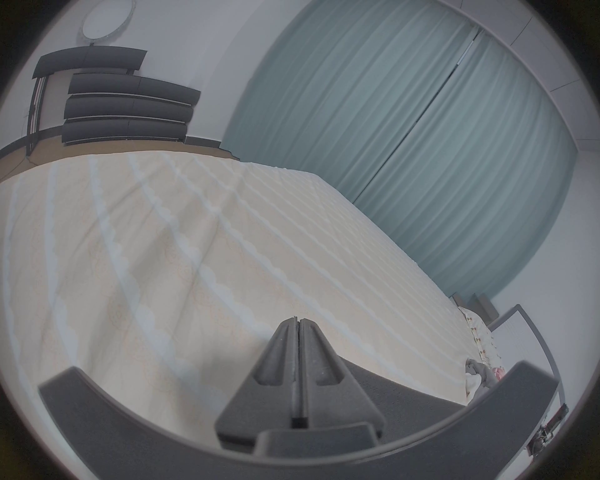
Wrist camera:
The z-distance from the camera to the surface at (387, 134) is 1.031 meters.
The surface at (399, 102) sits 0.904 meters from the camera.
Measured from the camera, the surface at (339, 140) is 1.209 meters away.
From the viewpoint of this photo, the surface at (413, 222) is 1.122 meters away.
